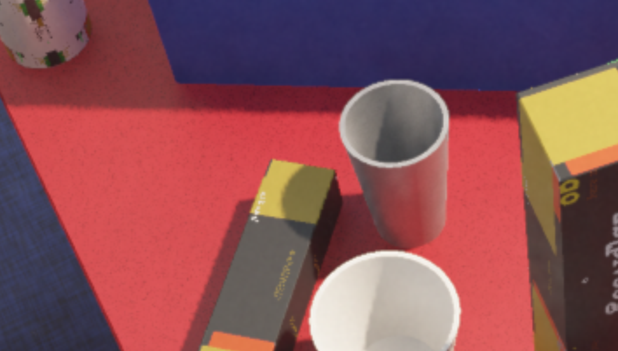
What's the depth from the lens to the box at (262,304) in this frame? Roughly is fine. ~97 cm
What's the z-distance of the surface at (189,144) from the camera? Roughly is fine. ~110 cm
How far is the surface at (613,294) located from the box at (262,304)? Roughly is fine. ~26 cm
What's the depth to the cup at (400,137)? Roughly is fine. ~101 cm
